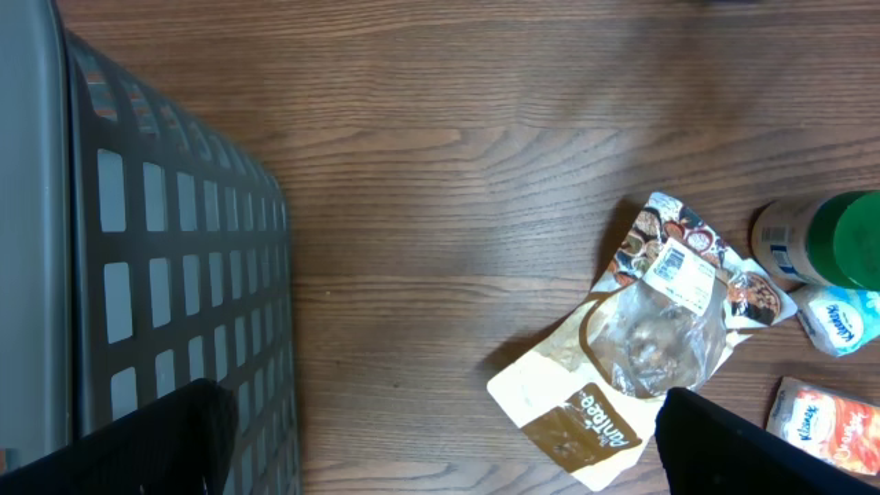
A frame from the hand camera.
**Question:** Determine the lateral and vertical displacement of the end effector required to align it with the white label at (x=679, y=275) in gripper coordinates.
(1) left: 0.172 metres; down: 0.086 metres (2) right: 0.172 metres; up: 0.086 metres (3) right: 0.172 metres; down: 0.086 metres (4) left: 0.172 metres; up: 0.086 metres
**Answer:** (3)

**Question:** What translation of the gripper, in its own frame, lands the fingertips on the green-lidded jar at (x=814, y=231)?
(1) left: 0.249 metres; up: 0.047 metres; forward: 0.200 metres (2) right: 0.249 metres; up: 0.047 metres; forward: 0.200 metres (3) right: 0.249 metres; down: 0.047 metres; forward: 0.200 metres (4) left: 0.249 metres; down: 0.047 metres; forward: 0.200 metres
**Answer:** (3)

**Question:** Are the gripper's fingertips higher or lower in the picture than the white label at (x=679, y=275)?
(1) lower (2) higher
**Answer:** (1)

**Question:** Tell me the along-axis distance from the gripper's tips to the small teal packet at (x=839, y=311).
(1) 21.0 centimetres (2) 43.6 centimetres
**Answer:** (1)

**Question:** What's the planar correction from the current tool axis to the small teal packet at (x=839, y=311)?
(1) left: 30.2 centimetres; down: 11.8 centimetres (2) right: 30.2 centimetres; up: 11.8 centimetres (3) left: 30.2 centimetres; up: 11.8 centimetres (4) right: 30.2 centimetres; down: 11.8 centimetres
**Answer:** (4)

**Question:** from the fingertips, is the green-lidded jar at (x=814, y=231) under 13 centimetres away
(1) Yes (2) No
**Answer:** (2)

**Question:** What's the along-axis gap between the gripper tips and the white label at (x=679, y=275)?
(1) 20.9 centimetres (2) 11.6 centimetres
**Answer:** (1)

